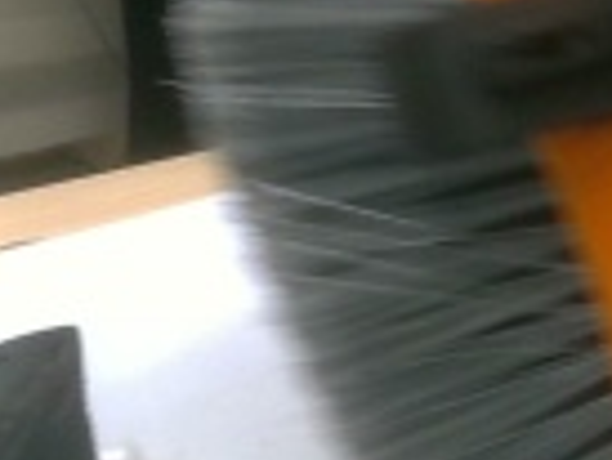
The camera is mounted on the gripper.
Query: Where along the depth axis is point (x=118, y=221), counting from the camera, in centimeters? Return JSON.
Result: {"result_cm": 52.8}
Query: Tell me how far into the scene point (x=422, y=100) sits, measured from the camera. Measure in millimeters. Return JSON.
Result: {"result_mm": 163}
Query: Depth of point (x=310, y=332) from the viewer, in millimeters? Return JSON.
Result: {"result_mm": 175}
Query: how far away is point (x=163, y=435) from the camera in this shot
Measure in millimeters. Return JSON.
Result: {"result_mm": 325}
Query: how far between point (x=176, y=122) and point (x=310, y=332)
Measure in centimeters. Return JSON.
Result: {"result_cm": 145.6}
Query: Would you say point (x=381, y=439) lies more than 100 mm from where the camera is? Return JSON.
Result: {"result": true}
